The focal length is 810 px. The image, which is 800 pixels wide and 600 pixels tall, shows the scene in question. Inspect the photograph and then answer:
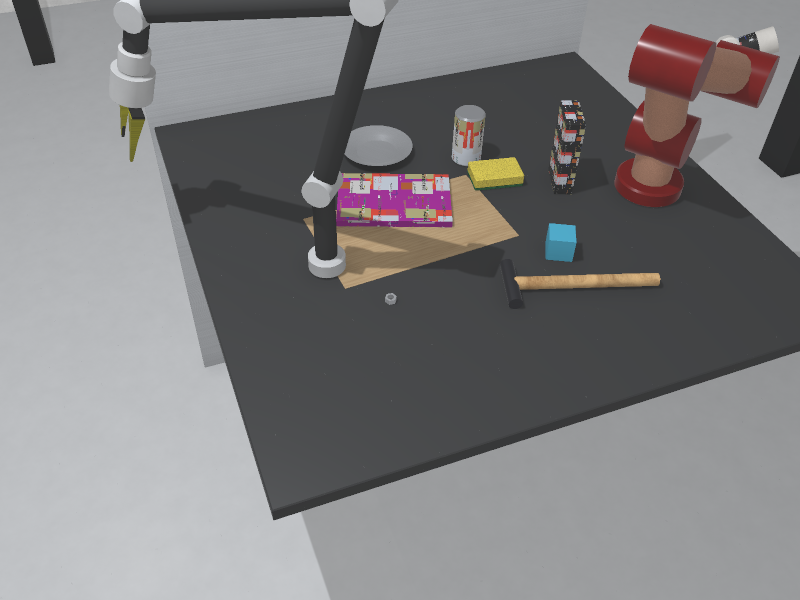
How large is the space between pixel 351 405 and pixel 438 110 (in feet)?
3.04

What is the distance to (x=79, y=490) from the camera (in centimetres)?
219.2

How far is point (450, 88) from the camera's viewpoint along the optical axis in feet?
6.74

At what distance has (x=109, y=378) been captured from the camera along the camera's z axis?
2.47m

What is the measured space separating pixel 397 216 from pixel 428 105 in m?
0.46

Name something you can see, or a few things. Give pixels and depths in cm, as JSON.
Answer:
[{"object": "book", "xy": [394, 200], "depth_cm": 169.6}, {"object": "cube", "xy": [560, 242], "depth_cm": 156.2}]

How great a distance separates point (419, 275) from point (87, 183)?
81.92 inches

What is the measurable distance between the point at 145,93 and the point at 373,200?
50.1 centimetres

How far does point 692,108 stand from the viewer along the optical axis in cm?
364.6

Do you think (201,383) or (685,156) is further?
(201,383)

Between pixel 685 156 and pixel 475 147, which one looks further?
pixel 475 147

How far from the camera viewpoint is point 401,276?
5.098 ft

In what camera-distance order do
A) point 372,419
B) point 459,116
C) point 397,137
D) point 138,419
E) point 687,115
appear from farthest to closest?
point 138,419 > point 397,137 > point 459,116 > point 687,115 > point 372,419

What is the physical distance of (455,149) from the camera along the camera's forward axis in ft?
5.89

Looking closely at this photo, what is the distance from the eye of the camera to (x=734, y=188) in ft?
10.58

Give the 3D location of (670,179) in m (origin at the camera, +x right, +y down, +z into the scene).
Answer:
(0.581, -0.259, 1.736)

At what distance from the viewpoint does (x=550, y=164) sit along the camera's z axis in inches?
70.39

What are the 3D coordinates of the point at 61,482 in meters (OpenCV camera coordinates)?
(-0.925, 0.499, 2.208)
